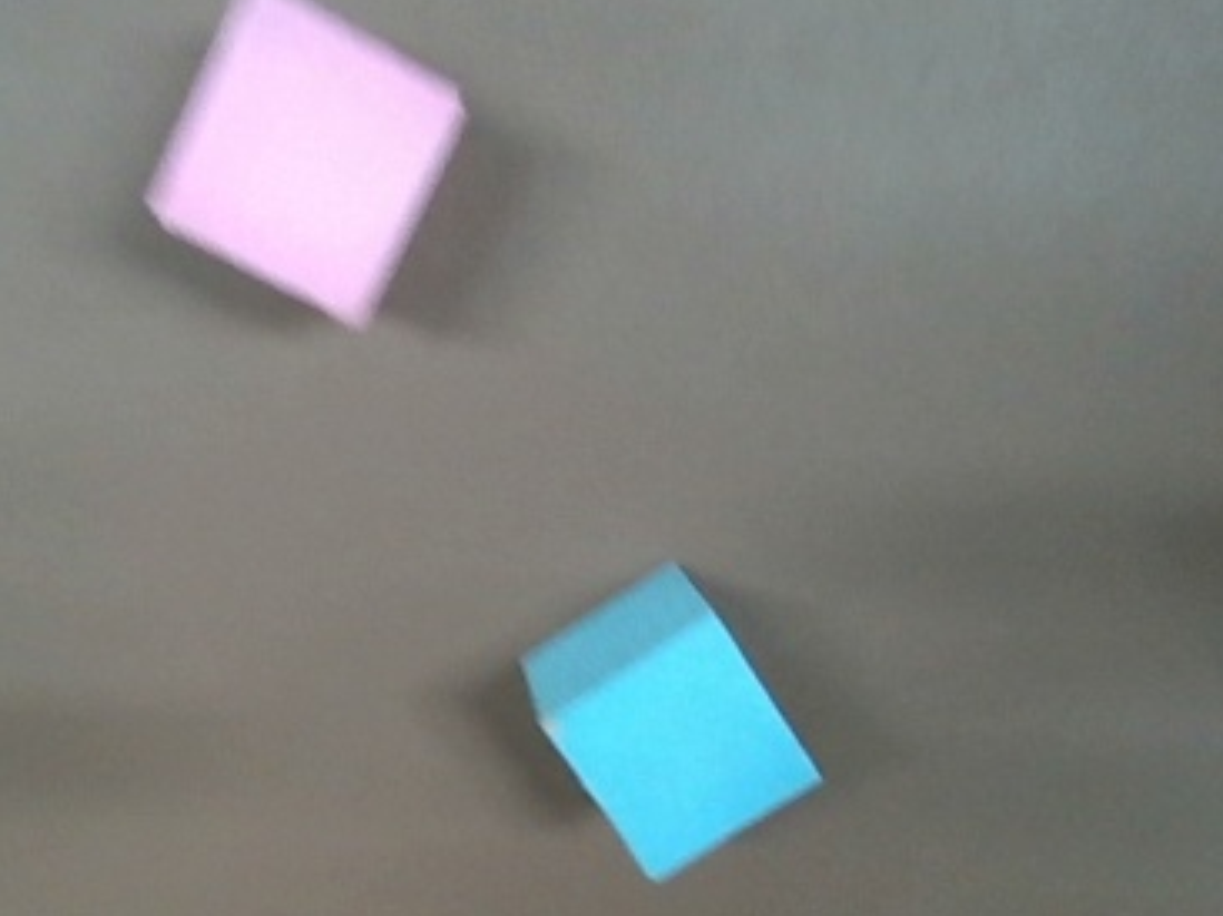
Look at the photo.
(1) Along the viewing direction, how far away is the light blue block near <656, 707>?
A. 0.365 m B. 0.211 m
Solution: A
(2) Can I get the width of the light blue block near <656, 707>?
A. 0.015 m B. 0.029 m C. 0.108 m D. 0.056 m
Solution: D
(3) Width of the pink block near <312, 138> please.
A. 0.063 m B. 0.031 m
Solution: A
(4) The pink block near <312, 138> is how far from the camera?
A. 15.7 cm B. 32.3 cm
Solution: B
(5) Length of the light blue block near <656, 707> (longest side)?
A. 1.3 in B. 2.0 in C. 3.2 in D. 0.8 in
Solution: C
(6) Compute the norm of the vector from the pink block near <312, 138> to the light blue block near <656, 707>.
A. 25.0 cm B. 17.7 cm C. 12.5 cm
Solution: B
